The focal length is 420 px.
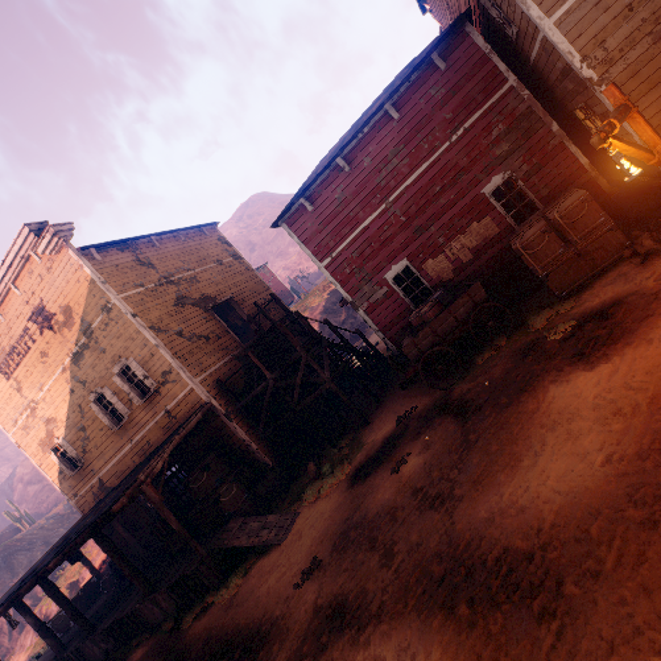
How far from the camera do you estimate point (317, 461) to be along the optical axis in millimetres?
14328

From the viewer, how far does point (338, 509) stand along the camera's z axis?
10.5 m

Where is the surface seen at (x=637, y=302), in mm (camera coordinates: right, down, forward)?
(5676, -520, 7293)

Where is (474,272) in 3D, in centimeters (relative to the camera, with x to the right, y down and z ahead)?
(449, -183, 1262)

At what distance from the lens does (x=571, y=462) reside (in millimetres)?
5522

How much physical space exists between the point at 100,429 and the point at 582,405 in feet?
57.9

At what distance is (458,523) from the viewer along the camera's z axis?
646 cm

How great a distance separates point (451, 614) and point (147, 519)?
17.0 metres

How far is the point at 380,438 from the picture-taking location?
12.3 metres

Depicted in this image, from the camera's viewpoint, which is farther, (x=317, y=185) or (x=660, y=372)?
(x=317, y=185)

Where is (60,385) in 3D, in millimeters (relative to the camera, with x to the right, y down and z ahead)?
(-10594, 2086, 17948)

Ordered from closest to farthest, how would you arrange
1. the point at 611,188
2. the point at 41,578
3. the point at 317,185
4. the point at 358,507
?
the point at 358,507
the point at 611,188
the point at 317,185
the point at 41,578

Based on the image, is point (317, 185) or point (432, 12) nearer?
point (317, 185)

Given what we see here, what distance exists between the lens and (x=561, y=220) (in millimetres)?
9439

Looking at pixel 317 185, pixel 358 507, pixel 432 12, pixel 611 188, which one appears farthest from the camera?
pixel 432 12

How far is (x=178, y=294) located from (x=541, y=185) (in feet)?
45.3

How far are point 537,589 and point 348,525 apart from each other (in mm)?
5336

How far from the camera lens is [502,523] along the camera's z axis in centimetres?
571

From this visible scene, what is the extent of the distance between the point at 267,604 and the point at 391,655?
186 inches

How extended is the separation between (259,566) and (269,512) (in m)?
2.55

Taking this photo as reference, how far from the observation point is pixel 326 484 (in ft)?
40.0

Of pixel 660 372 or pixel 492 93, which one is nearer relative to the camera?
pixel 660 372

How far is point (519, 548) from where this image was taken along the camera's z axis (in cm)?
514
